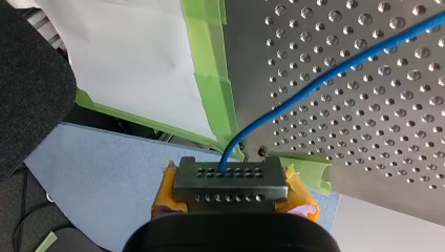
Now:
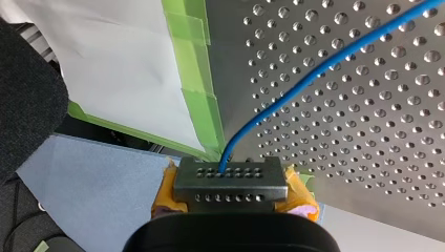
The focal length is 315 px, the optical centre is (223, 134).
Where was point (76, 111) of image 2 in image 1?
[84, 100]
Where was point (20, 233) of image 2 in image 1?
[29, 224]
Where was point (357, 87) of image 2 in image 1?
[383, 67]
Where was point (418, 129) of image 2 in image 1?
out of view
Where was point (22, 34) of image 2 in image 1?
[29, 19]
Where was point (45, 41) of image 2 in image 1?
[52, 27]
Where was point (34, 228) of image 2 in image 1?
[42, 219]
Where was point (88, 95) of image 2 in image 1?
[97, 82]
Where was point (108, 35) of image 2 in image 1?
[118, 17]
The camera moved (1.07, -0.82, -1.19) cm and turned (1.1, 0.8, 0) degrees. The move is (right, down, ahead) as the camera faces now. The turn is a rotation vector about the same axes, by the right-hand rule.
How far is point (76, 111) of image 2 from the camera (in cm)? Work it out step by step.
In image 1: (84, 100)
Lens distortion: small
With the camera's turn undone = (84, 100) rotated by (-1.1, -0.8, 0) degrees = (79, 106)
Shift in y = 106 - 111 = -5 px, too small to triangulate
Estimated depth ~ 56.4 cm
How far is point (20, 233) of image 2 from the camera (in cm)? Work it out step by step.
In image 1: (29, 224)
Lens distortion: small
With the camera's turn undone = (29, 224) rotated by (-1.1, -0.8, 0) degrees = (22, 231)
Shift in x = 22 - 20 = 2 px, too small to triangulate
Estimated depth ~ 74.8 cm
